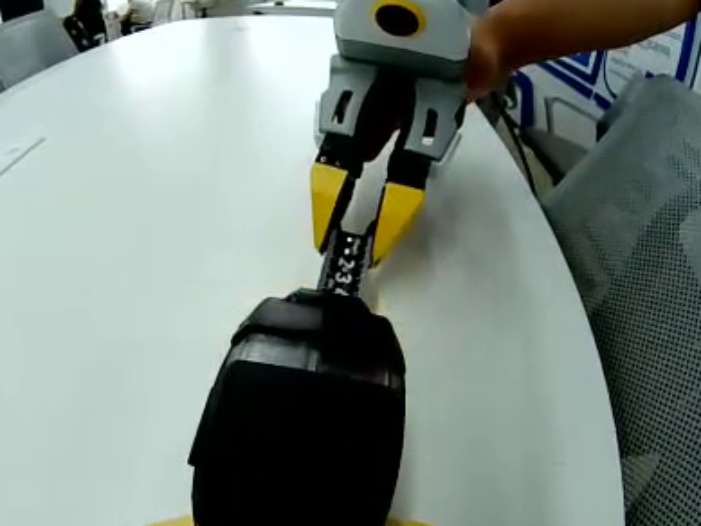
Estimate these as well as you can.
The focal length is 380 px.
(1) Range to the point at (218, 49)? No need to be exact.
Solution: 69 centimeters
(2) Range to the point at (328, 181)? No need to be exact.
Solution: 22 centimeters
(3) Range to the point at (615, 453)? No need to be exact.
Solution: 15 centimeters
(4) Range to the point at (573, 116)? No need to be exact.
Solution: 158 centimeters
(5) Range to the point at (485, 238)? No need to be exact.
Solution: 27 centimeters
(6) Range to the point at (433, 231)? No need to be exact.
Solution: 26 centimeters
